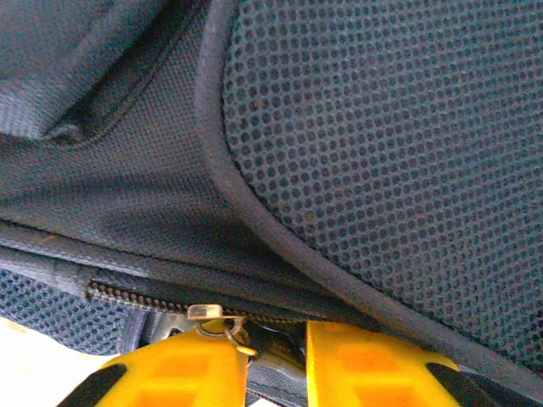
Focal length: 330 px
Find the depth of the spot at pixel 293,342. 8.6 centimetres.
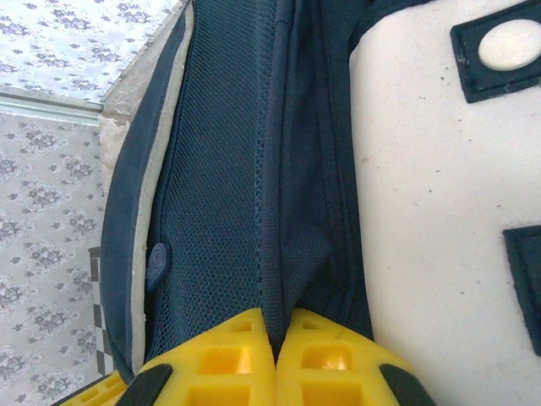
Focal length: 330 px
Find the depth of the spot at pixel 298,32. 9.8 centimetres.
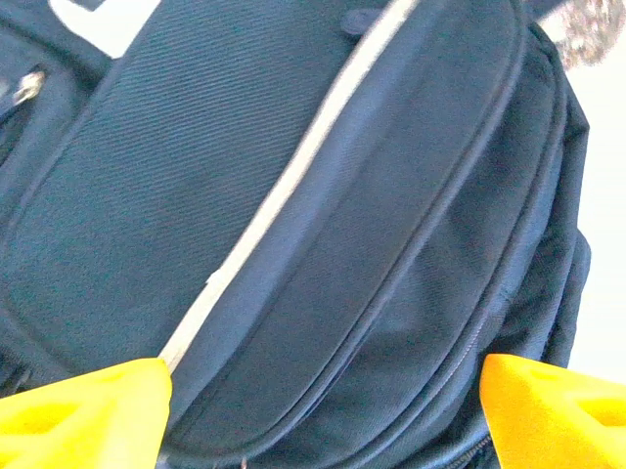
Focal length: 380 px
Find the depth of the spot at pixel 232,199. 15.5 centimetres.
